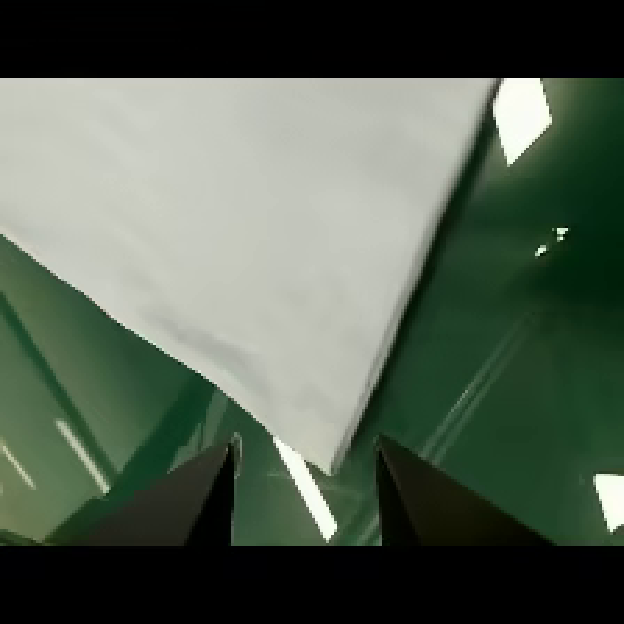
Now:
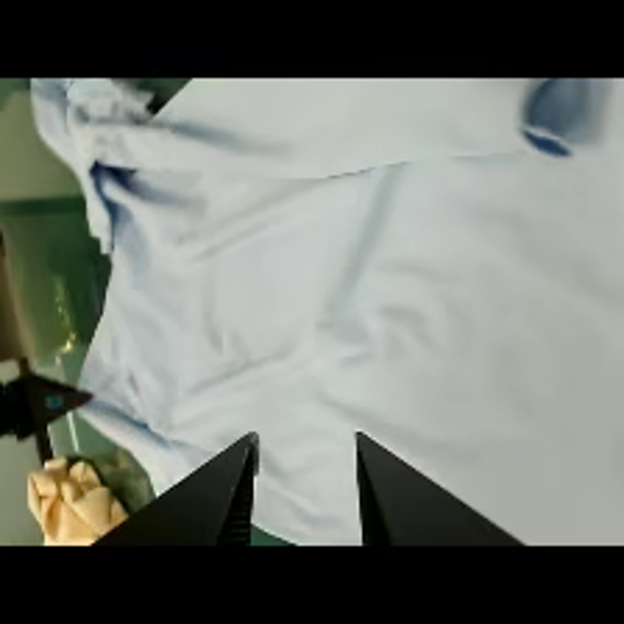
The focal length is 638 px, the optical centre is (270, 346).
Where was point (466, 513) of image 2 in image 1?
on the gripper
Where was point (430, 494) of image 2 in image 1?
on the gripper
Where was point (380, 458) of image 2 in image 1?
on the gripper
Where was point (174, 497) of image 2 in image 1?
on the gripper
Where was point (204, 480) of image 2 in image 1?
on the gripper
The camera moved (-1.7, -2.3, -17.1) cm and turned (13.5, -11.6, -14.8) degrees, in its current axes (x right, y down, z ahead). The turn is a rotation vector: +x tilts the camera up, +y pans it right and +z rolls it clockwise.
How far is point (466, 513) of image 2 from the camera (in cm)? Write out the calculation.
Same point in image 1: it moves with the camera, so can't triangulate
Estimated depth: about 11.6 cm
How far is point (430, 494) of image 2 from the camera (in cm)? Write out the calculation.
Same point in image 1: it moves with the camera, so can't triangulate
Estimated depth: about 12.4 cm
